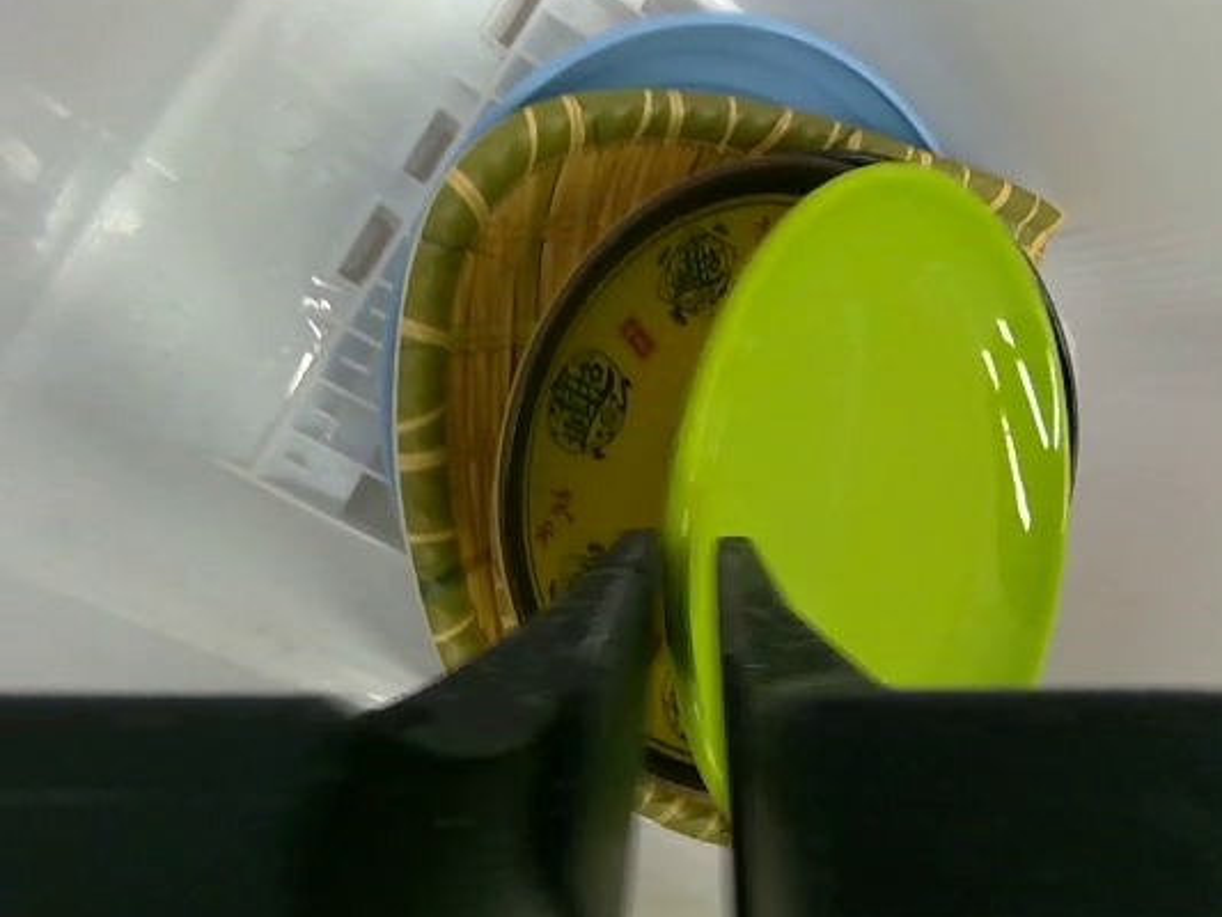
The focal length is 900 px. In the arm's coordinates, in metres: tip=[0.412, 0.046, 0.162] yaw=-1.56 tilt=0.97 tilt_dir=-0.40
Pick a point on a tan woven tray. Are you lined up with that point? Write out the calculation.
Tan woven tray: pixel (459, 354)
Going straight down, the gripper lands at: (683, 554)
Gap right in the picture ≈ -0.020 m
Gap up in the picture ≈ 0.037 m
Picture right, in the arm's axes = (cos(yaw), sin(yaw)) = (cos(-1.56), sin(-1.56)) = (0.011, -1.000)
Picture up, in the arm's axes = (-sin(yaw), cos(yaw)) = (1.000, 0.011)
Move = gap right * picture right + gap up * picture up = -0.020 * (0.011, -1.000) + 0.037 * (1.000, 0.011) = (0.037, 0.020) m
Target = tip + move = (0.412, 0.046) + (0.037, 0.020) = (0.449, 0.066) m
Length of the move = sqrt(0.037^2 + 0.020^2) = 0.042 m
Lined up (within 0.02 m)? 0.042 >= 0.02, so no
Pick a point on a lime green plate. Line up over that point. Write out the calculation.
Lime green plate: pixel (895, 422)
Going straight down, the gripper lands at: (683, 554)
Gap right in the picture ≈ 0.064 m
Gap up in the picture ≈ 0.022 m
Picture right, in the arm's axes = (cos(yaw), sin(yaw)) = (cos(-1.56), sin(-1.56)) = (0.011, -1.000)
Picture up, in the arm's axes = (-sin(yaw), cos(yaw)) = (1.000, 0.011)
Move = gap right * picture right + gap up * picture up = 0.064 * (0.011, -1.000) + 0.022 * (1.000, 0.011) = (0.023, -0.064) m
Target = tip + move = (0.412, 0.046) + (0.023, -0.064) = (0.435, -0.018) m
Length of the move = sqrt(0.023^2 + (-0.064)^2) = 0.068 m
Already lined up (within 0.02 m)? 0.068 >= 0.02, so no
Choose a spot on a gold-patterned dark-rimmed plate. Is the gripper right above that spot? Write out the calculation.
Gold-patterned dark-rimmed plate: pixel (601, 411)
Going straight down, the gripper lands at: (683, 554)
Gap right in the picture ≈ 0.005 m, after correcting for the viewing angle (in raw pixels, the point is left of the landing spot)
Gap up in the picture ≈ 0.025 m
Picture right, in the arm's axes = (cos(yaw), sin(yaw)) = (cos(-1.56), sin(-1.56)) = (0.011, -1.000)
Picture up, in the arm's axes = (-sin(yaw), cos(yaw)) = (1.000, 0.011)
Move = gap right * picture right + gap up * picture up = 0.005 * (0.011, -1.000) + 0.025 * (1.000, 0.011) = (0.025, -0.005) m
Target = tip + move = (0.412, 0.046) + (0.025, -0.005) = (0.437, 0.041) m
Length of the move = sqrt(0.025^2 + (-0.005)^2) = 0.025 m
Lined up (within 0.02 m)? 0.025 >= 0.02, so no
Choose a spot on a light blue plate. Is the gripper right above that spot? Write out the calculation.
Light blue plate: pixel (688, 60)
Going straight down, the gripper lands at: (683, 554)
Gap right in the picture ≈ 0.037 m
Gap up in the picture ≈ 0.114 m
Picture right, in the arm's axes = (cos(yaw), sin(yaw)) = (cos(-1.56), sin(-1.56)) = (0.011, -1.000)
Picture up, in the arm's axes = (-sin(yaw), cos(yaw)) = (1.000, 0.011)
Move = gap right * picture right + gap up * picture up = 0.037 * (0.011, -1.000) + 0.114 * (1.000, 0.011) = (0.114, -0.036) m
Target = tip + move = (0.412, 0.046) + (0.114, -0.036) = (0.526, 0.010) m
Length of the move = sqrt(0.114^2 + (-0.036)^2) = 0.120 m
Lined up (within 0.02 m)? 0.120 >= 0.02, so no
